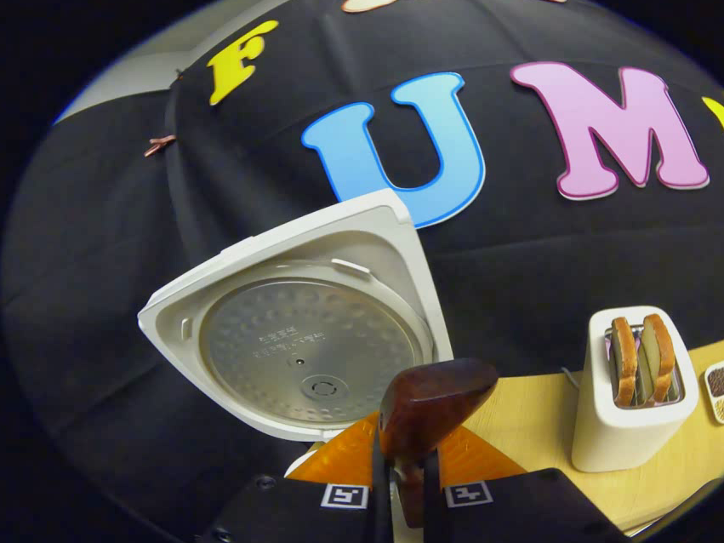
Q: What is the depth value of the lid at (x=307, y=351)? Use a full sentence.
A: From the lens, the lid at (x=307, y=351) is about 7.6 in away.
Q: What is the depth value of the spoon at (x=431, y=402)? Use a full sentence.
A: From the lens, the spoon at (x=431, y=402) is about 2.5 in away.
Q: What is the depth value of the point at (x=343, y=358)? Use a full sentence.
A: From the lens, the point at (x=343, y=358) is about 7.7 in away.
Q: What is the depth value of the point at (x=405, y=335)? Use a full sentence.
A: From the lens, the point at (x=405, y=335) is about 7.3 in away.
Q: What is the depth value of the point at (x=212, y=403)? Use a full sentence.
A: From the lens, the point at (x=212, y=403) is about 26.1 in away.
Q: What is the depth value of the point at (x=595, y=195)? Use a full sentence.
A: From the lens, the point at (x=595, y=195) is about 12.5 in away.
